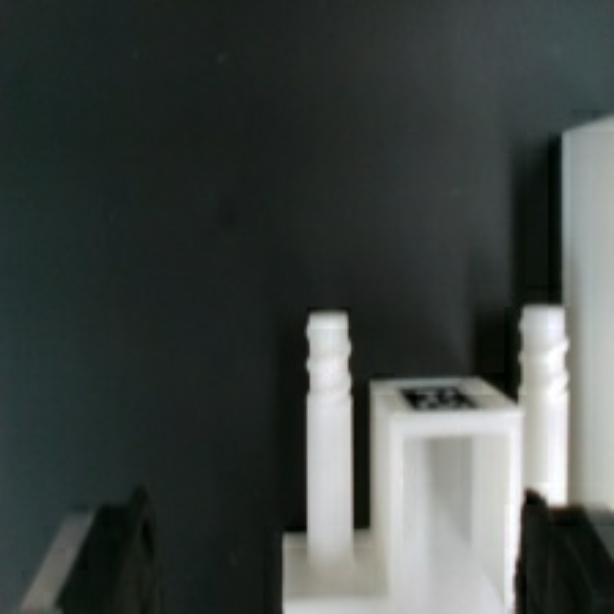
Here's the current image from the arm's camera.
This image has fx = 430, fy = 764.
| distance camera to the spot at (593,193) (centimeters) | 13.8 |
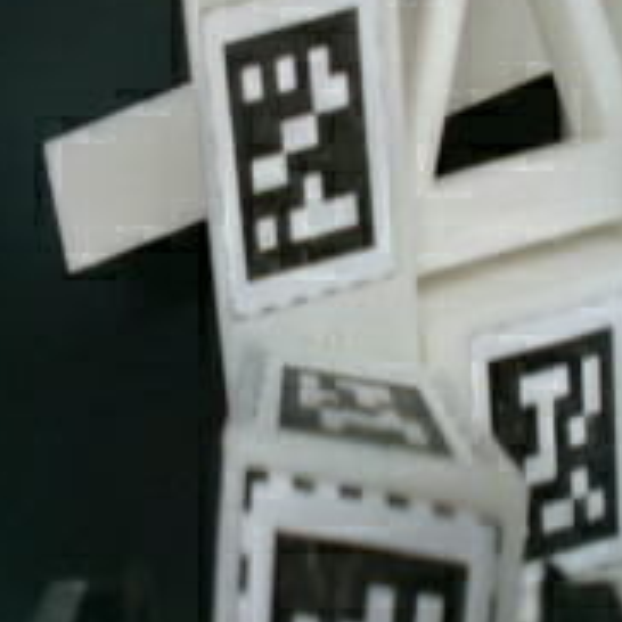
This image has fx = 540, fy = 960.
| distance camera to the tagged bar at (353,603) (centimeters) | 7.0 |
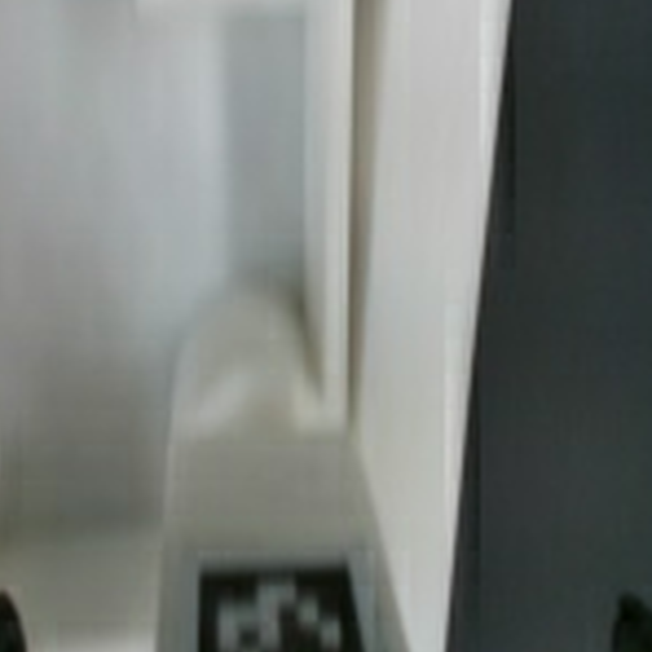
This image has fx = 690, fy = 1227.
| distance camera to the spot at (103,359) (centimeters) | 14.5 |
